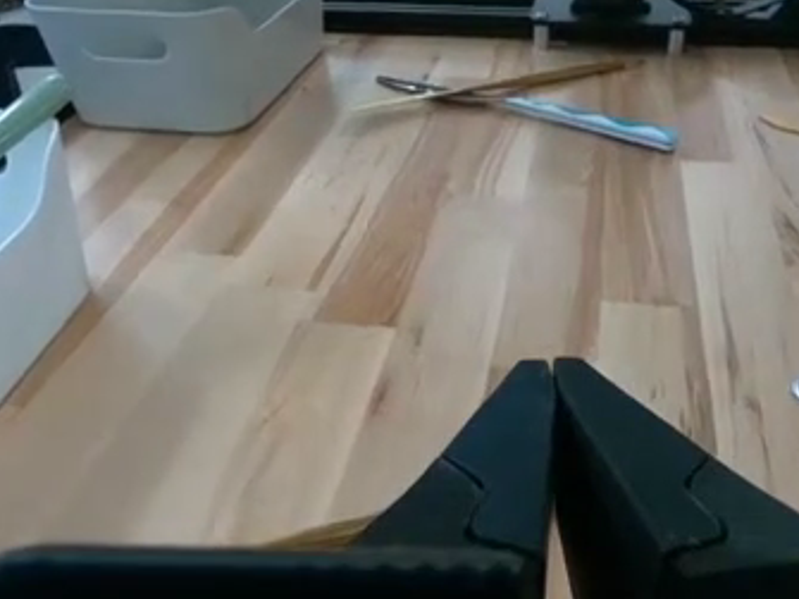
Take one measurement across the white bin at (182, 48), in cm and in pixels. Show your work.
Physical span: about 19.0 cm
Edge pixels: (44, 35), (320, 35)
Apparent span = 320 - 44 = 276 px
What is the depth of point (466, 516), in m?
0.06
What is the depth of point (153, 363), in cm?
32.3
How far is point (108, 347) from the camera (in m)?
0.33
